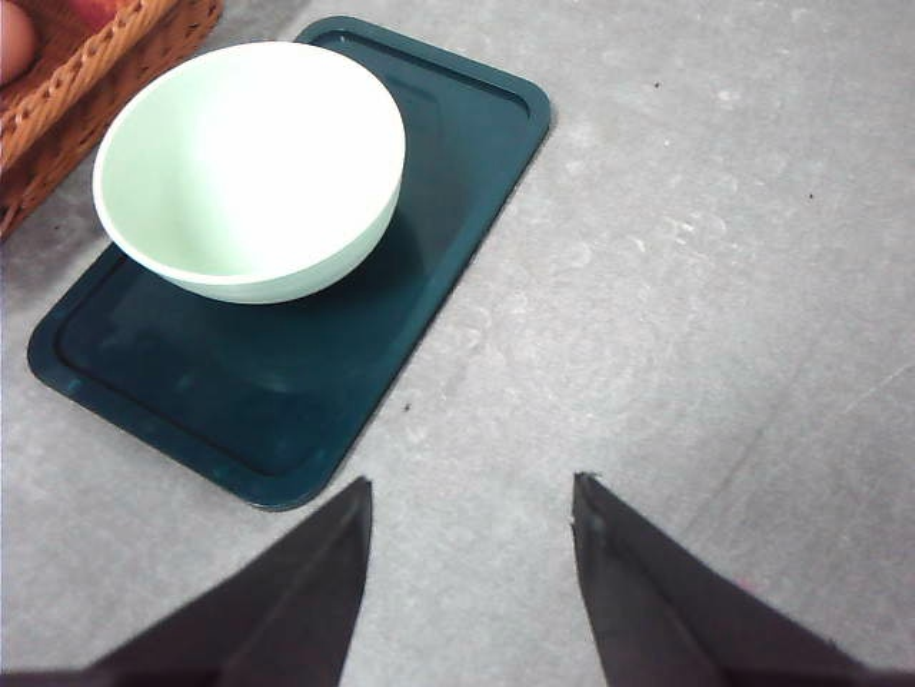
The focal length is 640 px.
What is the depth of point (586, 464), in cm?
28.3
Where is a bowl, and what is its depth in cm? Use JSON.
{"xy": [246, 175], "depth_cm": 33.2}
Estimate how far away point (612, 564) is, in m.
0.10
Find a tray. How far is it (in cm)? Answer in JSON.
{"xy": [255, 394], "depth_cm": 29.7}
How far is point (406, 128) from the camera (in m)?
0.36
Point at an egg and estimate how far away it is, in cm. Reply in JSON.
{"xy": [17, 29], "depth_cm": 36.2}
